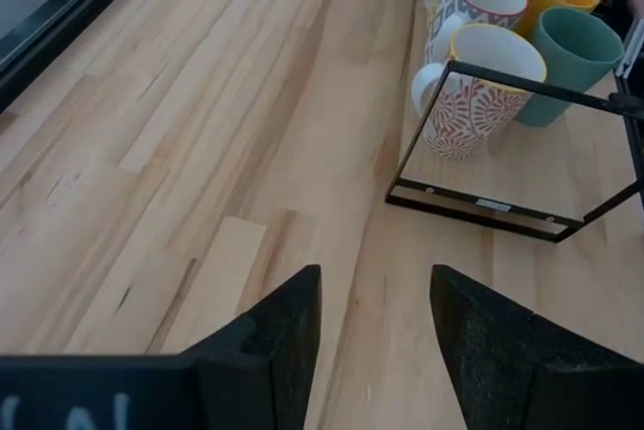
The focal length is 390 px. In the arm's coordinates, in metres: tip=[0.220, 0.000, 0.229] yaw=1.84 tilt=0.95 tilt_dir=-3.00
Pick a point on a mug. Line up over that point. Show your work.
Mug: pixel (476, 106)
Going straight down, the gripper lands at: (307, 407)
Error right in the image ≈ 0.119 m
Error up in the image ≈ 0.216 m
Image right, in the arm's axes = (cos(yaw), sin(yaw)) = (cos(1.84), sin(1.84)) = (-0.266, 0.964)
Image up, in the arm's axes = (-sin(yaw), cos(yaw)) = (-0.964, -0.266)
Move = error right × image right + error up × image up = 0.119 × (-0.266, 0.964) + 0.216 × (-0.964, -0.266) = (-0.240, 0.057) m
Target = tip + move = (0.220, 0.000) + (-0.240, 0.057) = (-0.020, 0.057) m
Distance to move = √((-0.240)² + 0.057²) = 0.247 m
Already lined up (within 0.02 m)? 0.247 ≥ 0.02, so no
